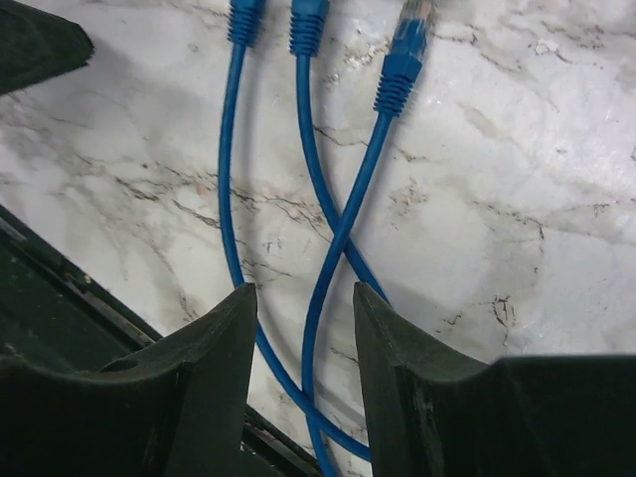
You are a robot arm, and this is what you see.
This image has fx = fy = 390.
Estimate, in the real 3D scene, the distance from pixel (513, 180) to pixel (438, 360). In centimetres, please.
Approx. 10.5 centimetres.
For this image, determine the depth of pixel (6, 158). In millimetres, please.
Approx. 245 millimetres.
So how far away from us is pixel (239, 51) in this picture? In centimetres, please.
Approx. 16.9 centimetres.
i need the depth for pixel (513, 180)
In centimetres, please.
Approx. 15.2 centimetres.
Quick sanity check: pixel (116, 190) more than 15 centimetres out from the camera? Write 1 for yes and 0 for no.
1
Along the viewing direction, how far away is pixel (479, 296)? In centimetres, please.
Approx. 16.4 centimetres.
